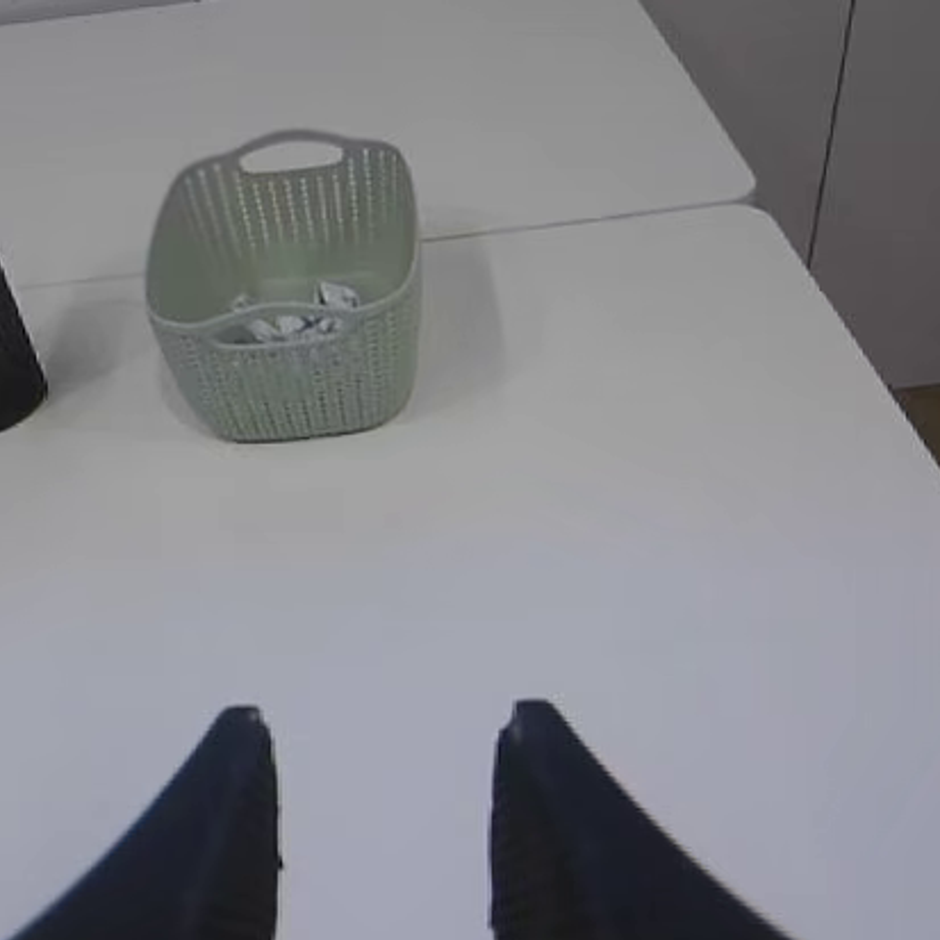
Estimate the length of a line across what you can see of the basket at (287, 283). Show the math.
True span ≈ 15.7 cm
Opposite edges: (144, 292), (419, 281)
Span in pixels = √((419 - 144)² + (292 - 281)²) = 275 px
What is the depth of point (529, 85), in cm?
96.0
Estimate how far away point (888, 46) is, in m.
1.27
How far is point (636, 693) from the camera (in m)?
0.49
